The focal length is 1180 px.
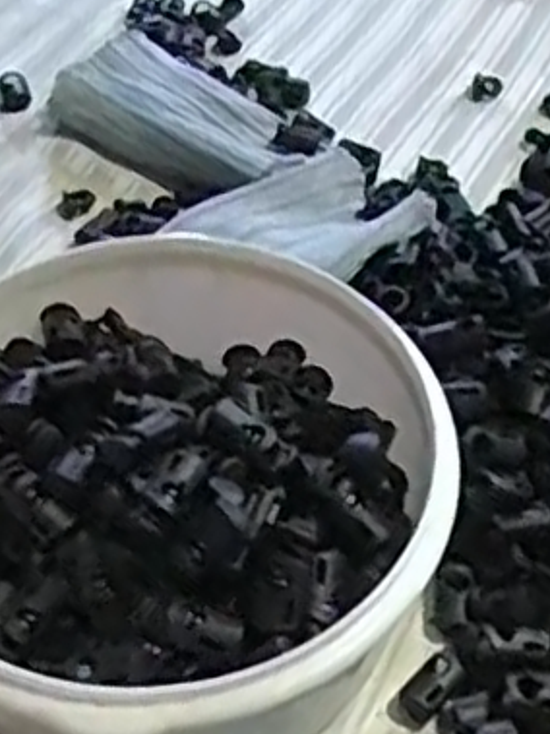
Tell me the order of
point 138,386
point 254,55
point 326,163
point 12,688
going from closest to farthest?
point 12,688, point 138,386, point 326,163, point 254,55

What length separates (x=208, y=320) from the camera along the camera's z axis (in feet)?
1.299

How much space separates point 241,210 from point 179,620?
0.672ft

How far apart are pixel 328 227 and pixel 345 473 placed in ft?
0.523

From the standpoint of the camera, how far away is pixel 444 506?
1.013 ft

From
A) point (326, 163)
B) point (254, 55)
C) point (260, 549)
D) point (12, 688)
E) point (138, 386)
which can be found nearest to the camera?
point (12, 688)

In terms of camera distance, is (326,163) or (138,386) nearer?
(138,386)

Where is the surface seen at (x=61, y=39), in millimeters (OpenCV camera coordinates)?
(-111, -170, 605)

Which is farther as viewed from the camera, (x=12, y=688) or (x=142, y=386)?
(x=142, y=386)

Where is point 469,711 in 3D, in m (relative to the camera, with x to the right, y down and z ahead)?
(0.055, 0.098, 0.341)

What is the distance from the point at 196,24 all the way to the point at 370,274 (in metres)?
0.229

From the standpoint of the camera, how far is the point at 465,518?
1.209 feet

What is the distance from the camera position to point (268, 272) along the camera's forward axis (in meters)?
0.382

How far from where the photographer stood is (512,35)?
601 millimetres

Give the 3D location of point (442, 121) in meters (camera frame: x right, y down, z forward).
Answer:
(0.078, -0.115, 0.552)

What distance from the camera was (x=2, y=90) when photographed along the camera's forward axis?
56.4 centimetres

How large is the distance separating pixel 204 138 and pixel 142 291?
0.139 metres

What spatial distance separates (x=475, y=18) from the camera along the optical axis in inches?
24.11

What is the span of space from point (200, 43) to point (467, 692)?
1.195 feet

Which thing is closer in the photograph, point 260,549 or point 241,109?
point 260,549

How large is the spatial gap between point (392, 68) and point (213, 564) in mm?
351

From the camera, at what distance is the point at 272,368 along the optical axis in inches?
14.89

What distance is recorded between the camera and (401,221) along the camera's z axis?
45.6 centimetres
